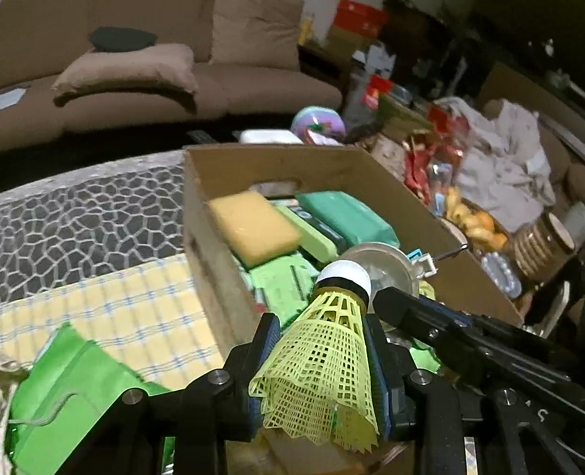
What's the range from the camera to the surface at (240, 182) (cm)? 37.6 centimetres
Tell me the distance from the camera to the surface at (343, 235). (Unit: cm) 35.8 centimetres
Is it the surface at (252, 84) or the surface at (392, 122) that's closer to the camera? the surface at (392, 122)
